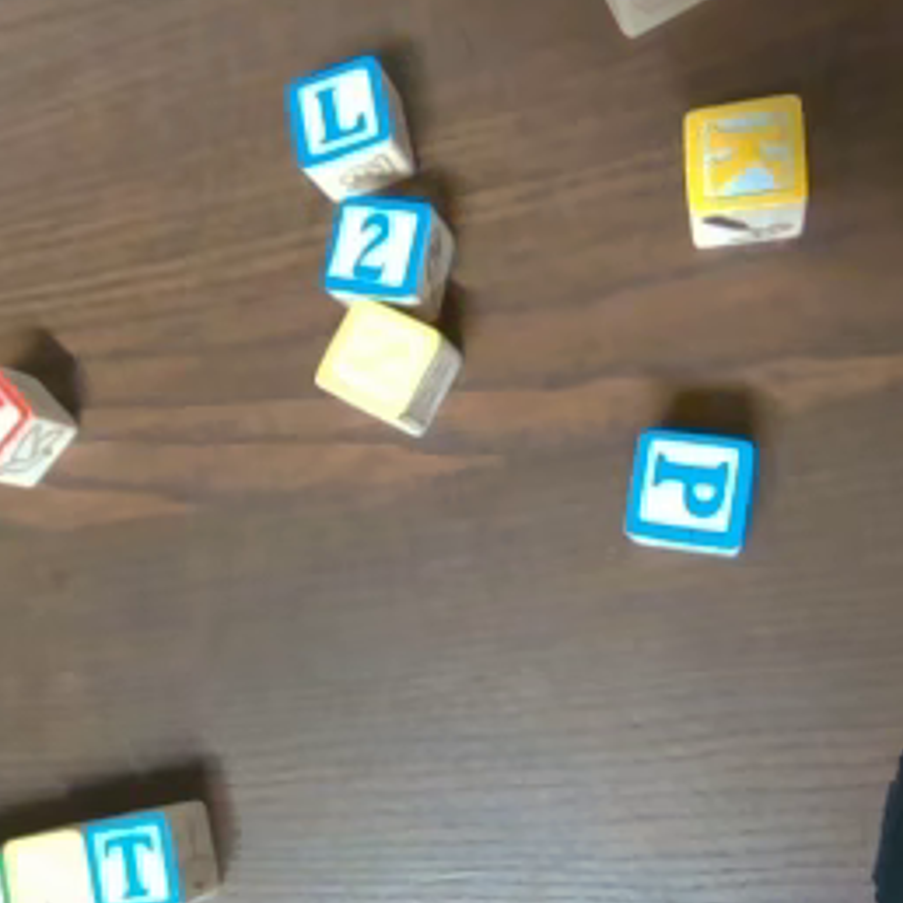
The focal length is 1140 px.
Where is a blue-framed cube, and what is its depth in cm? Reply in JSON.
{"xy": [691, 498], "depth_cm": 30.2}
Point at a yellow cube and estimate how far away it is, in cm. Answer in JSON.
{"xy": [743, 162], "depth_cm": 30.6}
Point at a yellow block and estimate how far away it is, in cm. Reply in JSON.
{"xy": [43, 862], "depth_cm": 36.3}
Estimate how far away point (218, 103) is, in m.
0.402
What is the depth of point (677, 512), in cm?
30.3
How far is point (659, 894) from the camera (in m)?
0.323
